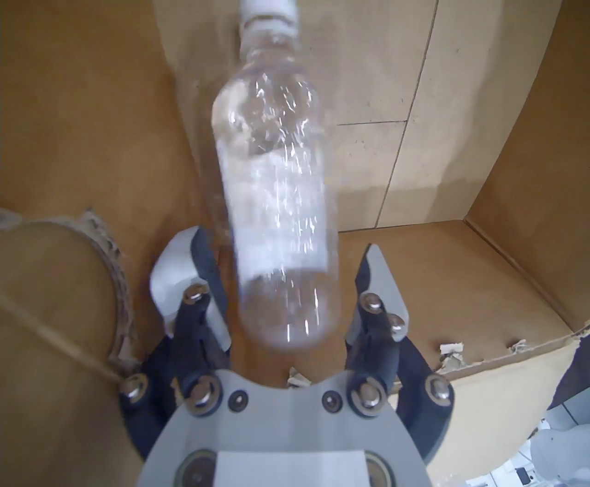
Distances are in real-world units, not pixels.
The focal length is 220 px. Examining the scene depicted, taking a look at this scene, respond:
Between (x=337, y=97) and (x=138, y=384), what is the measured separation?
201 millimetres

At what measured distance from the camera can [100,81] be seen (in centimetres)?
7.3

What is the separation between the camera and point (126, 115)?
3.49 inches

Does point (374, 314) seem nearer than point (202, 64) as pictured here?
Yes

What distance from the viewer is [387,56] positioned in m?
0.15

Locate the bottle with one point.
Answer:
(276, 208)

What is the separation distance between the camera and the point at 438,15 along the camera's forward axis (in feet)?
0.43

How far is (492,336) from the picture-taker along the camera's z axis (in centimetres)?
15.3

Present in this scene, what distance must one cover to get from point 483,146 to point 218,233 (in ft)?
0.89

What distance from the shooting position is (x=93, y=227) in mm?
67

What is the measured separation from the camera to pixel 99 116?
0.07 metres

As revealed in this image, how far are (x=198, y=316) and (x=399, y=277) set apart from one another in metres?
0.18

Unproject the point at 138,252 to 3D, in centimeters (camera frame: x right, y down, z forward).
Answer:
(-6.1, 0.3, 8.9)

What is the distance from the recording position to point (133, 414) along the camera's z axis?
0.204 feet

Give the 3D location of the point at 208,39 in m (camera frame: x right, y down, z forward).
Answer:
(-0.049, -0.128, 0.129)

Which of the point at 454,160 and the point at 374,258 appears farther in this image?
the point at 454,160

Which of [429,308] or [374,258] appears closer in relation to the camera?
[374,258]

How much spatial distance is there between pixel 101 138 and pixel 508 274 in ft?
1.00
